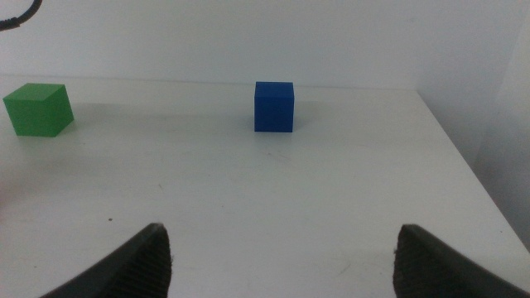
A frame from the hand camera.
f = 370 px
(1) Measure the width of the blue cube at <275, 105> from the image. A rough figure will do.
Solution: Around 49 millimetres across.
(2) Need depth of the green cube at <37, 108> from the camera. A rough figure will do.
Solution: Depth: 456 millimetres.
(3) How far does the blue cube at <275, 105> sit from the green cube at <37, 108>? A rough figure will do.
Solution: The distance is about 289 millimetres.
